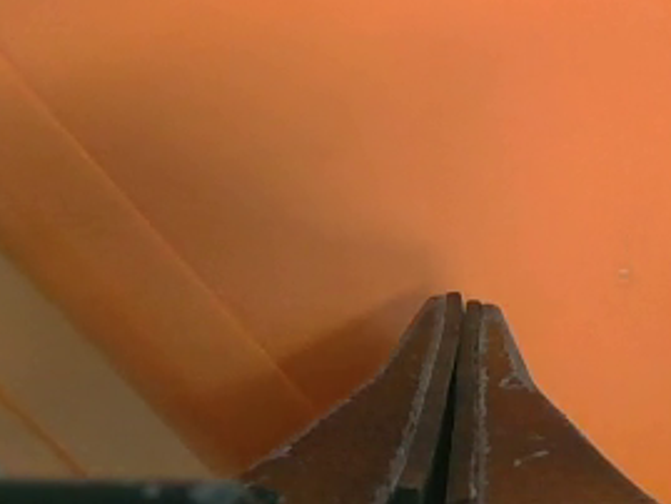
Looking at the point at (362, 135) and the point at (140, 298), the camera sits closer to the point at (140, 298).
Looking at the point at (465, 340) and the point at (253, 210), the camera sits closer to the point at (465, 340).
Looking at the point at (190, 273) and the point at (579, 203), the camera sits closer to the point at (190, 273).
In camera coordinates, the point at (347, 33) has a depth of 0.16 m.
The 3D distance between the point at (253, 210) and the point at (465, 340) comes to 0.04 m.
